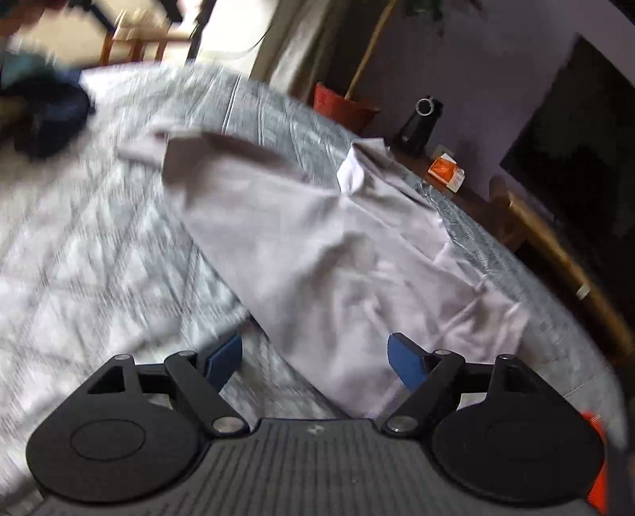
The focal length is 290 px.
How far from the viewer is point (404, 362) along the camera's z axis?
0.378 feet

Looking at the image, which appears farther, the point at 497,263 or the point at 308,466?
the point at 497,263

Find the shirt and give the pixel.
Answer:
[337, 254]

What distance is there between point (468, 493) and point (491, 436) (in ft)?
0.054

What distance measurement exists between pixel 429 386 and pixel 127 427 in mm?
77

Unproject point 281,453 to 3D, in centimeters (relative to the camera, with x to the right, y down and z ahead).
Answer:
(-0.7, 3.4, 4.9)

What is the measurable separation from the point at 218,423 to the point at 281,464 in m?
0.019

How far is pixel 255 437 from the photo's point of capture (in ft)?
0.173

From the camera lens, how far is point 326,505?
3.6 centimetres

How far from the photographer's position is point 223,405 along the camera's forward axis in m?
0.064

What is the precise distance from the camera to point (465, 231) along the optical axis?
44.0 centimetres

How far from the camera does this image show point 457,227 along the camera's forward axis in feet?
1.431

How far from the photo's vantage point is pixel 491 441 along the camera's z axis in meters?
0.045

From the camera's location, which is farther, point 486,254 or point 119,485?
point 486,254

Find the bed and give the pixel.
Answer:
(79, 258)

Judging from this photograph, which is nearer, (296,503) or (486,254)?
(296,503)

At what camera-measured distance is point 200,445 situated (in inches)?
1.92

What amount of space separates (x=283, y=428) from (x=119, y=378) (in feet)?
0.202

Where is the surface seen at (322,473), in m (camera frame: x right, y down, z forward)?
(0.001, 0.035, 0.043)
